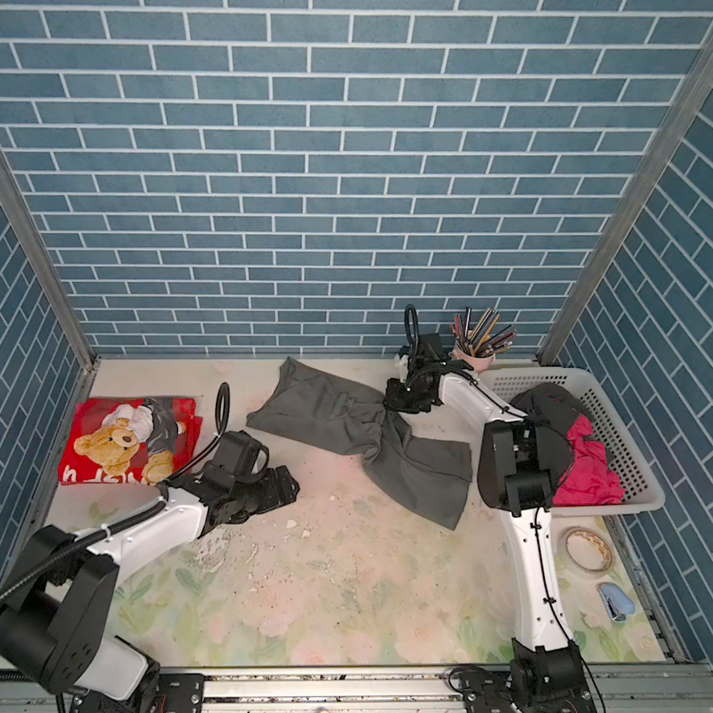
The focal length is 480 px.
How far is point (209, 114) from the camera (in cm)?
83.0
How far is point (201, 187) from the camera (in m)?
0.93
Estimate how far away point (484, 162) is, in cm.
89.6
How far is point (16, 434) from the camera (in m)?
0.97
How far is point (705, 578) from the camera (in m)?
0.79
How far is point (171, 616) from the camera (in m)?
0.84
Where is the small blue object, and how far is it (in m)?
(618, 605), 0.825 m
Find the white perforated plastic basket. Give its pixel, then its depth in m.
(642, 492), 0.914 m
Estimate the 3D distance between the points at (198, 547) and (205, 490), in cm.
30.8
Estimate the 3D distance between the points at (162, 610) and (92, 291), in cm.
71.9
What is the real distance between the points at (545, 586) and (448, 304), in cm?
68.2
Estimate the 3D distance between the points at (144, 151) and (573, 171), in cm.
80.0
